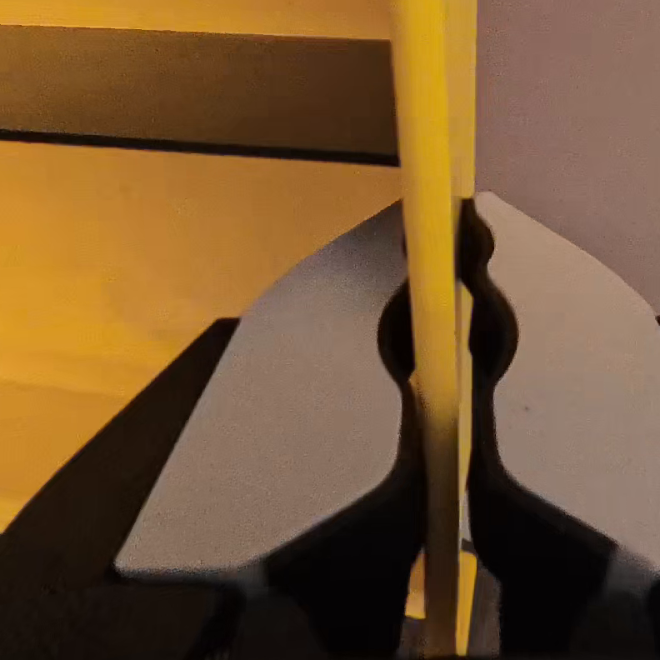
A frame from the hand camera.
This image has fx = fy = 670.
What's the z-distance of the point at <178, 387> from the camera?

Approx. 9.1 cm.

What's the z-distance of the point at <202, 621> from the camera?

Approx. 6.8 cm.

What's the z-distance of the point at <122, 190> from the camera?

Approx. 20.3 cm.

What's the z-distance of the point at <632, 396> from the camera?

Approx. 7.9 cm.

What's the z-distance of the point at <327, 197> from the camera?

Approx. 18.0 cm.

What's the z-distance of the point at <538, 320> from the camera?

Approx. 9.2 cm.

